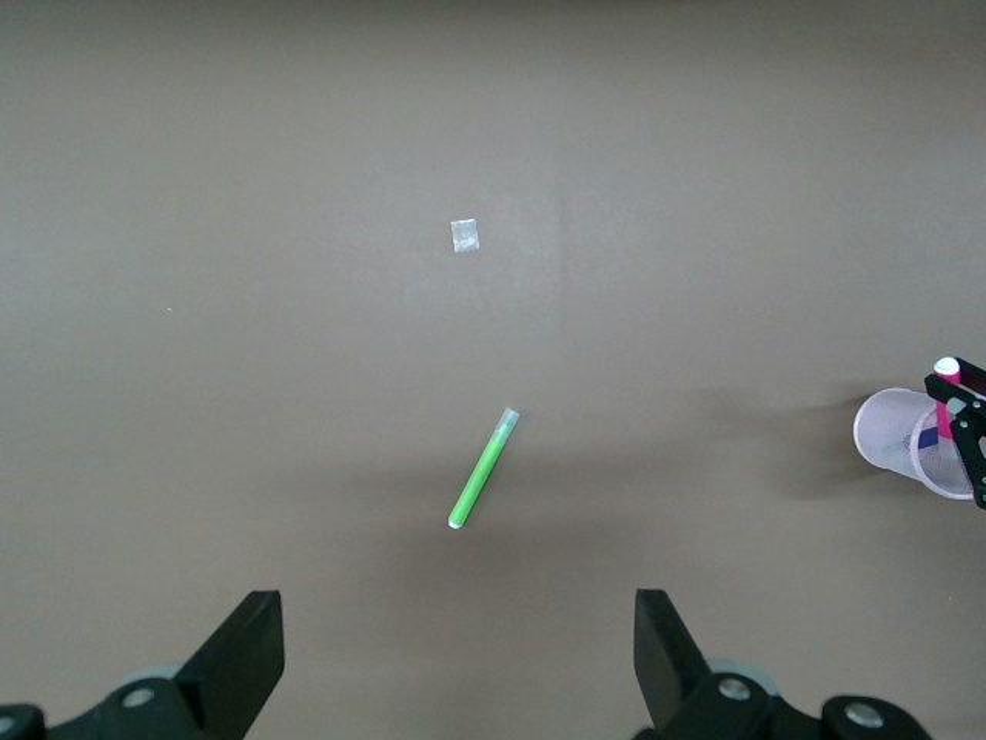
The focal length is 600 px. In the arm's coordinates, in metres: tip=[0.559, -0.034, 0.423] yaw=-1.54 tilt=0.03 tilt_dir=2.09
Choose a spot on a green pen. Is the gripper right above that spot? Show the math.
Green pen: pixel (467, 500)
Going straight down, the gripper lands at: (498, 396)
Offset right in the picture: about -0.032 m
Offset up in the picture: about -0.100 m
Picture right, in the arm's axes = (cos(yaw), sin(yaw)) = (cos(-1.54), sin(-1.54)) = (0.031, -1.000)
Picture up, in the arm's axes = (-sin(yaw), cos(yaw)) = (1.000, 0.031)
Move = offset right * picture right + offset up * picture up = -0.032 * (0.031, -1.000) + (-0.100) * (1.000, 0.031) = (-0.101, 0.029) m
New position = tip + move = (0.559, -0.034) + (-0.101, 0.029) = (0.458, -0.005) m
Distance to move = sqrt((-0.101)^2 + 0.029^2) = 0.105 m
Lined up (within 0.02 m)? 0.105 >= 0.02, so no
